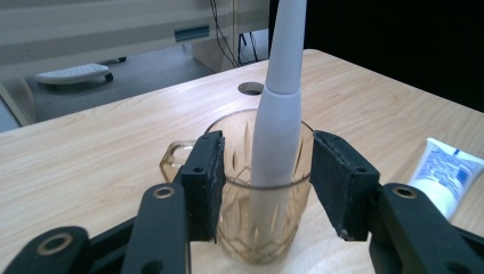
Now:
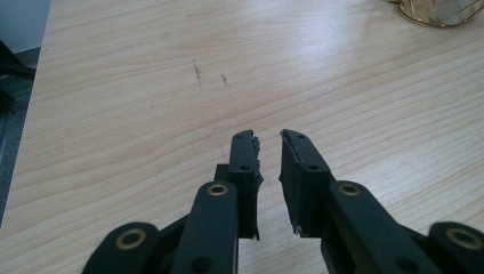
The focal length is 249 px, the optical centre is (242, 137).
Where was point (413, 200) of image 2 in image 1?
out of view
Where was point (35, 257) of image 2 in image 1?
out of view
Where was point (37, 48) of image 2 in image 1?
out of view
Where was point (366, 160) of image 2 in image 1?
out of view
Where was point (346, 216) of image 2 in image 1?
on the gripper
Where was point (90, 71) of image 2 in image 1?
out of view
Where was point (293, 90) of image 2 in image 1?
out of view
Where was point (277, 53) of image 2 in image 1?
out of view
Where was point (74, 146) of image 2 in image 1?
out of view
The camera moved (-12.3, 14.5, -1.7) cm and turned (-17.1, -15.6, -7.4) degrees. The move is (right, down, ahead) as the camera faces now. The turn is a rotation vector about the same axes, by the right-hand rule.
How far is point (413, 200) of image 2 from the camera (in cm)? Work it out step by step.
In image 1: out of view, so can't triangulate
Depth ≈ 14.1 cm
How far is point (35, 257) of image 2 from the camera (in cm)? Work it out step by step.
In image 1: out of view, so can't triangulate
Depth ≈ 14.3 cm
